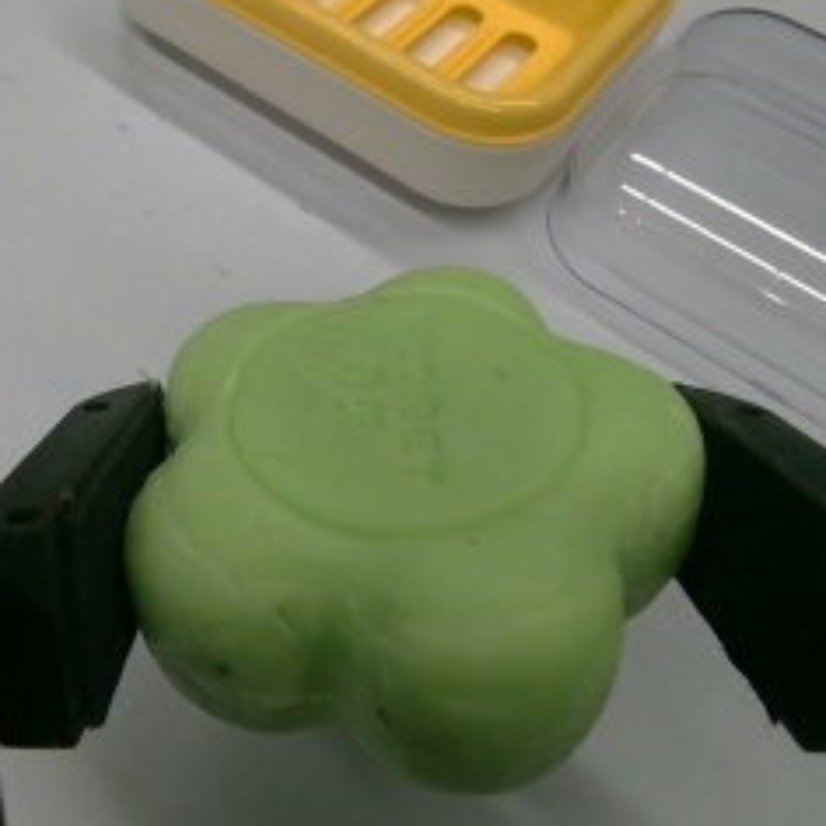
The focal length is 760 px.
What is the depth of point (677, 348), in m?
0.17
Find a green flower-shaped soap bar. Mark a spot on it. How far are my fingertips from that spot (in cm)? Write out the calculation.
Where the fingertips would meet: at (405, 450), depth ≈ 11.2 cm
Green flower-shaped soap bar: at (414, 509), depth ≈ 7.1 cm
Forward = object depth - fingertip depth = 7.1 - 11.2 = -4.1 cm
Right of the fingertips ≈ -0.2 cm
Down from the fingertips ≈ 0.3 cm
Total distance = √(forward² + right² + down²) = √((-4.1)² + (-0.2)² + 0.3²) = 4.1 cm
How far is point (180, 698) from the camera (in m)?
0.13
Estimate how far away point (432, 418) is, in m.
0.08
